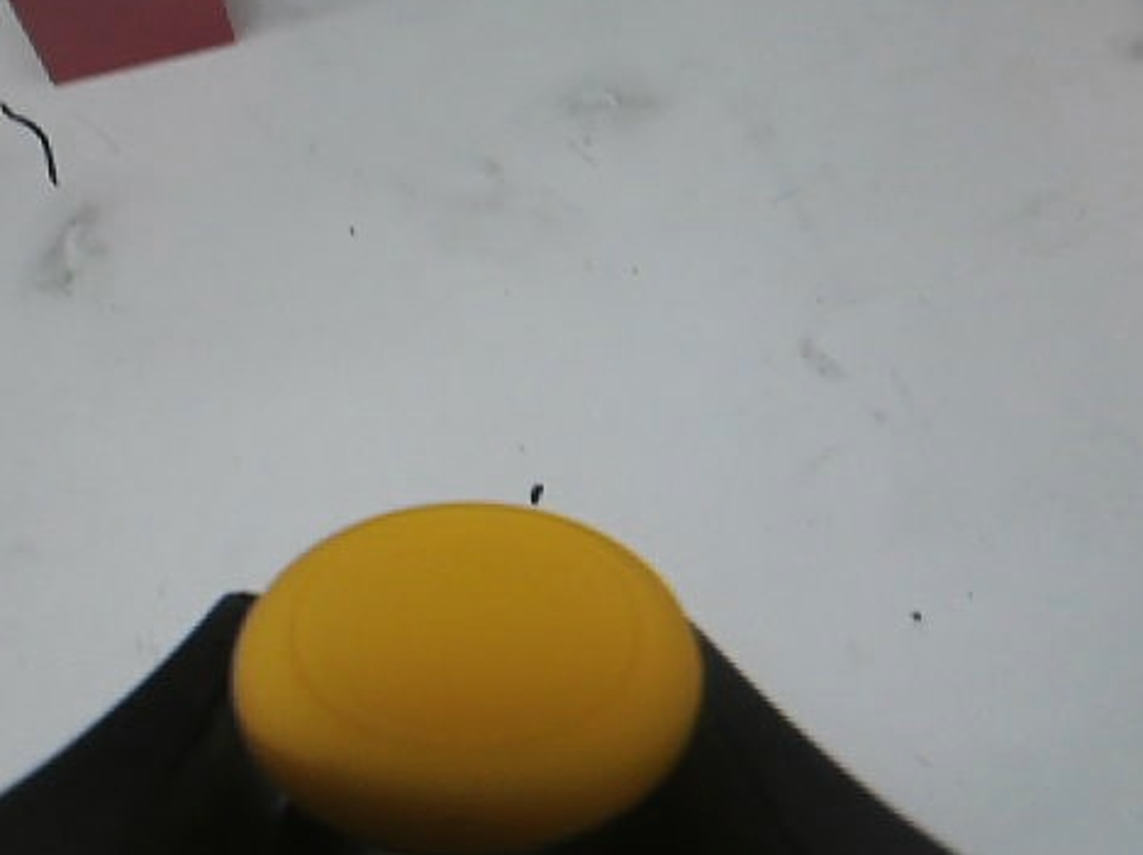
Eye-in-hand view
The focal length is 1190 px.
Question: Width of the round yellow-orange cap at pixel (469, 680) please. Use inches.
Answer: 1.5 inches or so.

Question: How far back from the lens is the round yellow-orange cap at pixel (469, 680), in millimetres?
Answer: Roughly 94 millimetres from the viewpoint.

